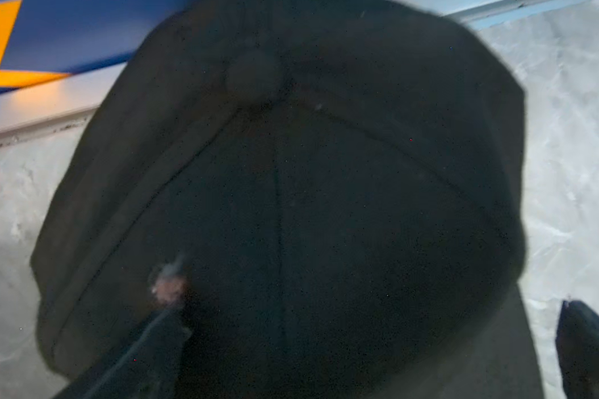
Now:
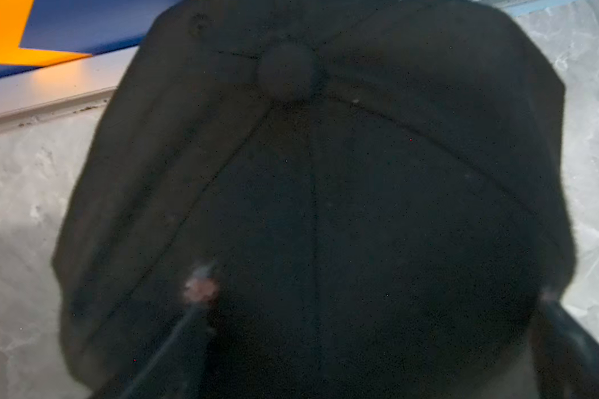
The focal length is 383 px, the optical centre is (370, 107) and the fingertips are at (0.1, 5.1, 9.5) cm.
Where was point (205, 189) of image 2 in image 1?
[174, 191]
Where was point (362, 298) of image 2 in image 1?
[320, 291]
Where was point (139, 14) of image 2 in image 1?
[119, 35]
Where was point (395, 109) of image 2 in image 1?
[355, 115]
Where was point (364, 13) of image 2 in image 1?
[330, 25]
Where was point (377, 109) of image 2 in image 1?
[338, 115]
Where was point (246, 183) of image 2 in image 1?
[212, 184]
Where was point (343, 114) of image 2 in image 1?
[306, 119]
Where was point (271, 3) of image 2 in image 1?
[243, 15]
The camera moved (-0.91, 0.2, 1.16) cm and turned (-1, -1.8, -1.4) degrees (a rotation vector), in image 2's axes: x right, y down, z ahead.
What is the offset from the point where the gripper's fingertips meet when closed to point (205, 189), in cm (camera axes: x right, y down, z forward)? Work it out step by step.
Same point in image 1: (174, 191)
Lens distortion: small
Without the rotation = (174, 191) rotated by (1, 1.8, 1.4) degrees = (188, 178)
Shift in x = 188 - 205 = -17 px
Pixels from centre = 188 - 370 = -182 px
Depth = (focal length × move right - pixels from centre × move ahead) / shift = (383 × (-0.91) - (-182) × 1.16) / (-17) = (-348.53 - (-211.12)) / (-17) = -137.41 / (-17) = 8.1 cm
Right of the camera = (x - centre x) × depth / focal length = (205 - 370) × 8.1 / 383 = -3.5 cm
Down from the camera = (y - centre y) × depth / focal length = (189 - 107) × 8.1 / 383 = 1.7 cm
From the fingertips = (right, down, depth) - fingertips = (-3.5, 1.7, 8.1) - (0.1, 5.1, 9.5) = (-3.6, -3.4, -1.4) cm
Between the fingers? no
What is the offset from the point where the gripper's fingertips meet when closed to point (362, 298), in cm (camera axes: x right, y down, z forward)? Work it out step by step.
Same point in image 1: (320, 291)
Lens distortion: small
Without the rotation = (320, 291) rotated by (1, 1.8, 1.4) degrees = (328, 281)
Shift in x = 328 - 362 = -34 px
Pixels from centre = 328 - 370 = -42 px
Depth = (focal length × move right - pixels from centre × move ahead) / shift = (383 × (-0.91) - (-42) × 1.16) / (-34) = (-348.53 - (-48.72)) / (-34) = -299.81 / (-34) = 8.8 cm
Right of the camera ≈ -0.2 cm
Down from the camera ≈ 4.1 cm
From the fingertips = (right, down, depth) - fingertips = (-0.2, 4.1, 8.8) - (0.1, 5.1, 9.5) = (-0.3, -1.0, -0.7) cm
Between the fingers? maybe
